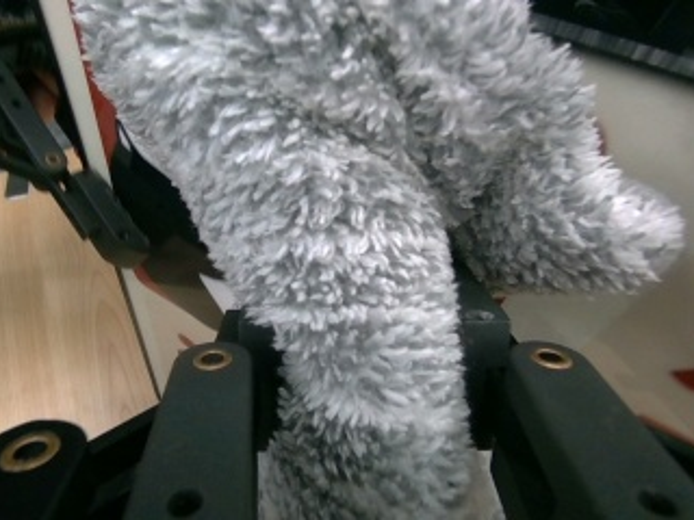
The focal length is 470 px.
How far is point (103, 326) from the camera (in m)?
0.37
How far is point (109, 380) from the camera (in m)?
0.35
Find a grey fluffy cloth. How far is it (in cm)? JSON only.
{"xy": [356, 124], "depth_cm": 6.9}
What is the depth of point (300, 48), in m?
0.07
